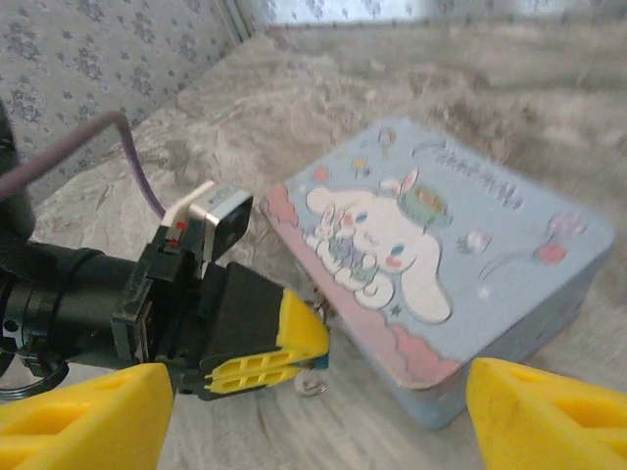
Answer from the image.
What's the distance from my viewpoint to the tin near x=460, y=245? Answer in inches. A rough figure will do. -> 8 inches
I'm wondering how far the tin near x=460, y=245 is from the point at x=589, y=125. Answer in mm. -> 226 millimeters
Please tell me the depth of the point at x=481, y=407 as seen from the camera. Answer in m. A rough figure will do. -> 0.09 meters
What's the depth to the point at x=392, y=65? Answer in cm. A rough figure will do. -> 50 centimeters
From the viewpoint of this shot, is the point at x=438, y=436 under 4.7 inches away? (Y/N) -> N
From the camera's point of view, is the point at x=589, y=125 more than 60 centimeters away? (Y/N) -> N
